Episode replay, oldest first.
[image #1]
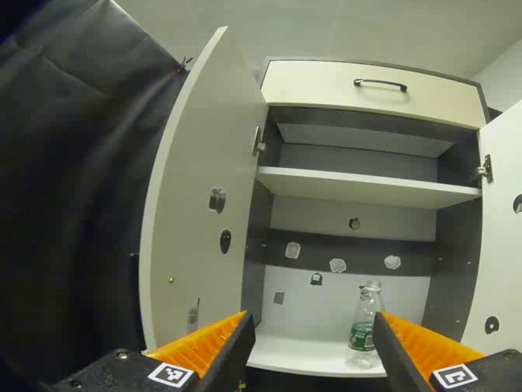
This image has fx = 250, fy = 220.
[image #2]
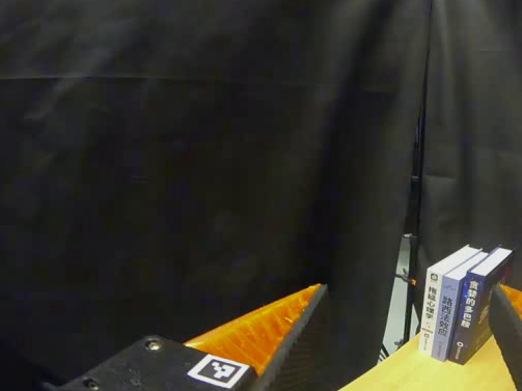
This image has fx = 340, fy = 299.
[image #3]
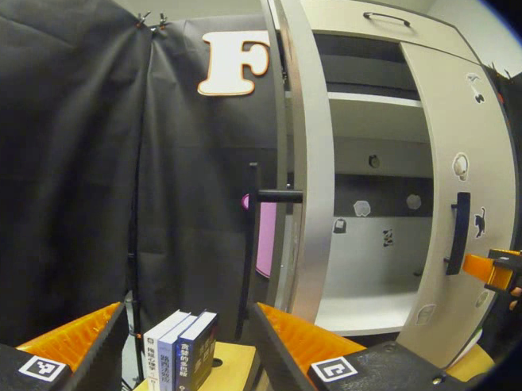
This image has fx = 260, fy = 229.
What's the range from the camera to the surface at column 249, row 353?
The depth is 0.777 meters.
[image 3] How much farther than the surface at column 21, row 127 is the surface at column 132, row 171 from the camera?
Around 0.348 meters deeper.
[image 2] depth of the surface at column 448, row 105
Maybe 0.660 meters.
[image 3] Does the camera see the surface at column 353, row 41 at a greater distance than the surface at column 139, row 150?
No.
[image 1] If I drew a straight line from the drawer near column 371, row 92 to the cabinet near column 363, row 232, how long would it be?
They're about 0.418 meters apart.
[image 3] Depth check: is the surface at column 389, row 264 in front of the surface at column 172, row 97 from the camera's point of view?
Yes.
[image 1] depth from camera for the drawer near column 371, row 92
The depth is 0.449 meters.
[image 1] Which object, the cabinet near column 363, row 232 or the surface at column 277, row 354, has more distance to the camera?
I'd go with the cabinet near column 363, row 232.
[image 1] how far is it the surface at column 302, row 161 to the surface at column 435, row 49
1.698 meters
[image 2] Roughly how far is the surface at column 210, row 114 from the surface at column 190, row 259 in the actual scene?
About 0.263 meters, straight-line.
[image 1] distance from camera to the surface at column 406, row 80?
0.435 meters or so.
